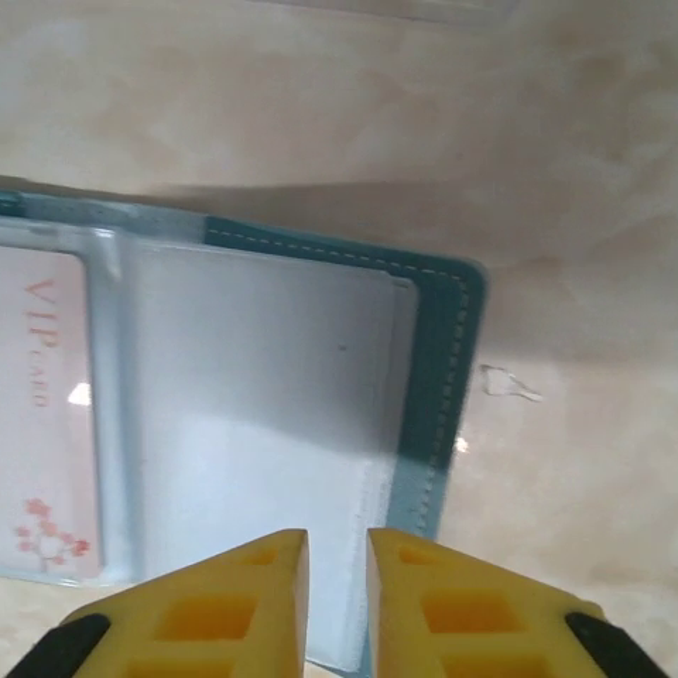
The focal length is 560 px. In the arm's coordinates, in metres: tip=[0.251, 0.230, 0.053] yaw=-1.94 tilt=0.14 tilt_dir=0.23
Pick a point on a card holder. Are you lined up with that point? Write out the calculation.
Card holder: at (442, 382)
Spot straight below the gripper: (351, 428)
Offset right in the picture ≈ 0.021 m
Offset up in the picture ≈ 0.013 m
Picture right, in the arm's axes = (cos(yaw), sin(yaw)) = (cos(-1.94), sin(-1.94)) = (-0.361, -0.933)
Picture up, in the arm's axes = (-sin(yaw), cos(yaw)) = (0.933, -0.361)
Move = offset right × picture right + offset up × picture up = 0.021 × (-0.361, -0.933) + 0.013 × (0.933, -0.361) = (0.005, -0.024) m
New position = tip + move = (0.251, 0.230) + (0.005, -0.024) = (0.256, 0.206) m
Length of the move = √(0.005² + (-0.024)²) = 0.025 m
Lined up (within 0.02 m)? 0.025 ≥ 0.02, so no
